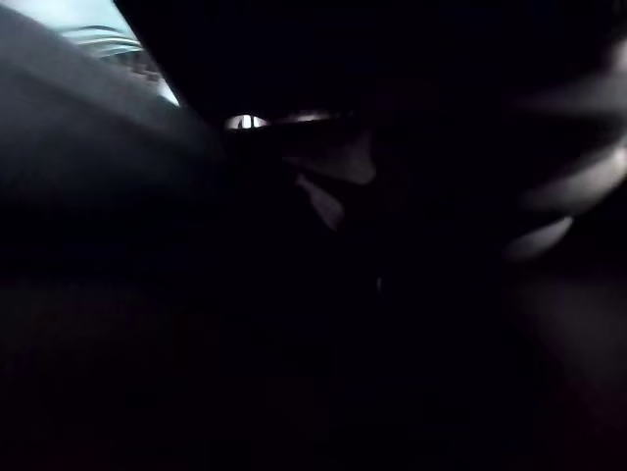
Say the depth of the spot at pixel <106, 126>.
approximately 6.8 cm

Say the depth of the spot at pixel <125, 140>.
approximately 7.1 cm

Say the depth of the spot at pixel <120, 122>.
approximately 6.9 cm

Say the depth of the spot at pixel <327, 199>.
approximately 8.8 cm

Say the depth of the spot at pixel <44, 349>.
approximately 6.3 cm

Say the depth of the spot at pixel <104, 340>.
approximately 7.0 cm

